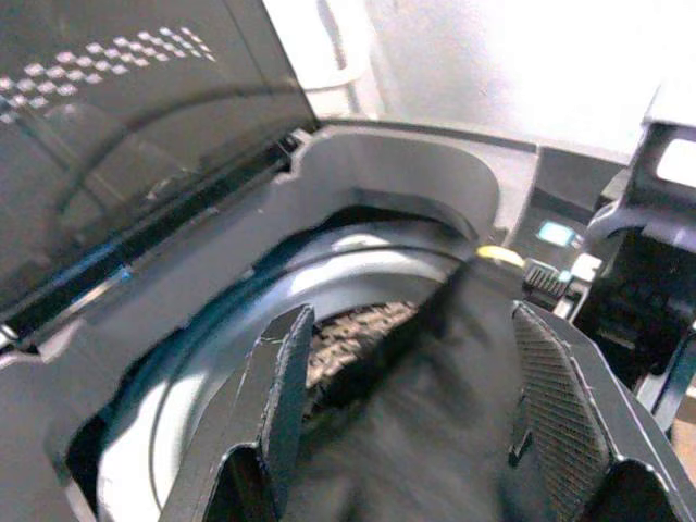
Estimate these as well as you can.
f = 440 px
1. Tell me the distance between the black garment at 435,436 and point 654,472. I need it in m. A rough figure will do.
0.15 metres
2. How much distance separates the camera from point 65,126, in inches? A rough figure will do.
15 inches
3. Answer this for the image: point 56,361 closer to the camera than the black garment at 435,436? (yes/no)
no
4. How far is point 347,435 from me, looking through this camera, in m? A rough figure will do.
0.21 metres
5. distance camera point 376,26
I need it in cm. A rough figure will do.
81 centimetres
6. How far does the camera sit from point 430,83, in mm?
822 millimetres
